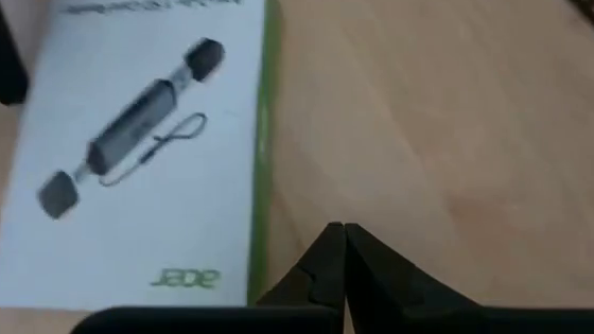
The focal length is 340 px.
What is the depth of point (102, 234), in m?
0.11
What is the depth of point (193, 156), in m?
0.11
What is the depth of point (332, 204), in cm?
11.1
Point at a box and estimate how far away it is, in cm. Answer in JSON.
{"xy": [133, 222], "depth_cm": 10.8}
